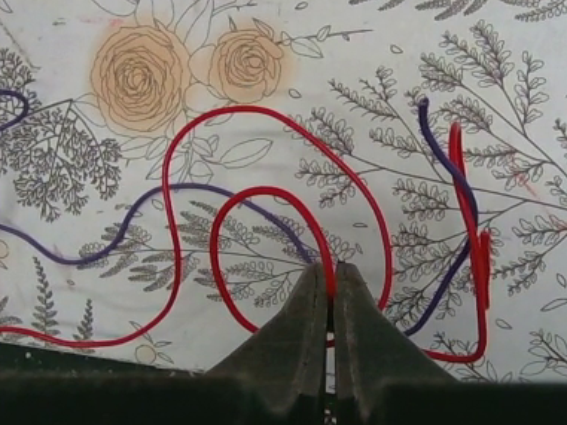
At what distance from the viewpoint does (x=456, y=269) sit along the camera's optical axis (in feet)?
0.629

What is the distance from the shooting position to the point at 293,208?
0.677 feet

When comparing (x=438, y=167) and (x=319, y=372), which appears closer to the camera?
(x=319, y=372)

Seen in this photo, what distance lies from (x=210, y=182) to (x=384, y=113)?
0.067m

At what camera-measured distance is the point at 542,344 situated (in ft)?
0.612

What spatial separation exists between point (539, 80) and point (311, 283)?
108 mm

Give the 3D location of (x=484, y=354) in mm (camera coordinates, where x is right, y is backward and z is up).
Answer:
(68, -192, -48)

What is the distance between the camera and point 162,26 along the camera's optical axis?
0.701 ft

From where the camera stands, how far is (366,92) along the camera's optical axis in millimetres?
195

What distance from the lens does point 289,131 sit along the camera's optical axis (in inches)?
8.04

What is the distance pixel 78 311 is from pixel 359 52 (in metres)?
0.146

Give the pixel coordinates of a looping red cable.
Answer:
(270, 190)

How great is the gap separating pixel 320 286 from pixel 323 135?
0.087 meters

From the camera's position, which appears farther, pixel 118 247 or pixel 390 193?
pixel 118 247

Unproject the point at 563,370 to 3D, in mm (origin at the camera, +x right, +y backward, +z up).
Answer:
(92, -185, -52)

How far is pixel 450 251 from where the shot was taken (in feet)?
0.631

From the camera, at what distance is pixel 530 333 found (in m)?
0.187

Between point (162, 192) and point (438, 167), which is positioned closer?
point (438, 167)
